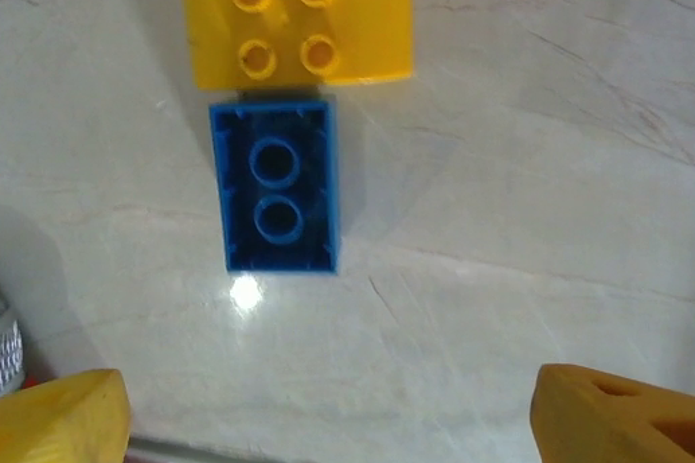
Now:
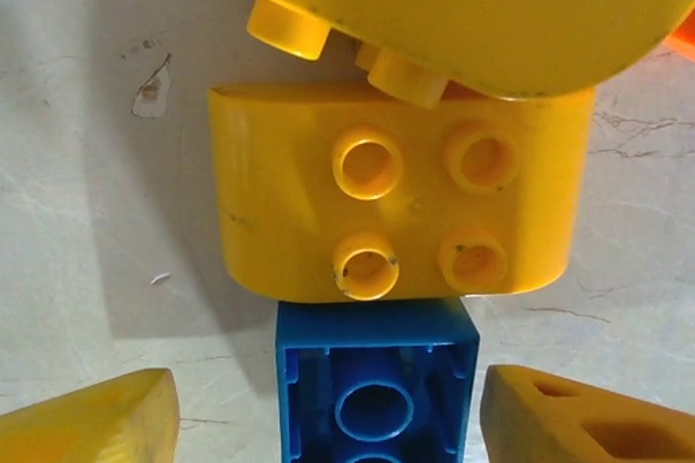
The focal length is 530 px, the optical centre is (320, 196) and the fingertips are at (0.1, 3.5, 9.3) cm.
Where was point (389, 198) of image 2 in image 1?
[269, 17]
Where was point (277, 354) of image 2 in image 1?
[210, 116]
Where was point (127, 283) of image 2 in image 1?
[141, 109]
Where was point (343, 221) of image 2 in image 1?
[243, 31]
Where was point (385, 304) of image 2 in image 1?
[281, 96]
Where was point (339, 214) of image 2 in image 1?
[241, 27]
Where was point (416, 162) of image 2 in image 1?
out of view
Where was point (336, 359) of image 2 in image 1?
[249, 124]
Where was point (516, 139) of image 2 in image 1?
out of view
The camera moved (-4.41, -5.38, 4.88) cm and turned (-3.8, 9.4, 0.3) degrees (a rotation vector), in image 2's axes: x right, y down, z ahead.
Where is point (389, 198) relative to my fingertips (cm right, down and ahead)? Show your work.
Match in image 1: (269, 17)
Lens distortion: small
With the camera's turn undone = (269, 17) rotated by (3.8, -9.4, -0.3) degrees = (175, -29)
Parallax in y = -29 − 198 = -227 px
Pixels from centre = -29 − 196 = -225 px
Depth = (focal length × move down − pixels from centre × move ahead) / parallax = (530 × (-5.38) − (-225) × 4.88) / (-227) = (-2851.4 − (-1098)) / (-227) = -1753.4 / (-227) = 7.7 cm
Right of the camera = (x − centre x) × depth / focal length = (389 − 320) × 7.7 / 530 = 1.0 cm
Down from the camera = (y − centre y) × depth / focal length = (198 − 196) × 7.7 / 530 = 0.0 cm
Offset = (right, down, depth) − fingertips = (1.0, 0.0, 7.7) − (0.1, 3.5, 9.3) = (0.9, -3.5, -1.6) cm
Between the fingers? no
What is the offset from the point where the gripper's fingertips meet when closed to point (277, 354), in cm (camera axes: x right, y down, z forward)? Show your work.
Match in image 1: (210, 116)
Lens distortion: small
With the camera's turn undone = (210, 116) rotated by (3.8, -9.4, -0.3) degrees = (113, 75)
Parallax in y = 75 − 354 = -279 px
Pixels from centre = 75 − 196 = -121 px
Depth = (focal length × move down − pixels from centre × move ahead) / parallax = (530 × (-5.38) − (-121) × 4.88) / (-279) = (-2851.4 − (-590.48)) / (-279) = -2260.92 / (-279) = 8.1 cm
Right of the camera = (x − centre x) × depth / focal length = (277 − 320) × 8.1 / 530 = -0.7 cm
Down from the camera = (y − centre y) × depth / focal length = (354 − 196) × 8.1 / 530 = 2.4 cm
Offset = (right, down, depth) − fingertips = (-0.7, 2.4, 8.1) − (0.1, 3.5, 9.3) = (-0.8, -1.1, -1.2) cm
Between the fingers? maybe
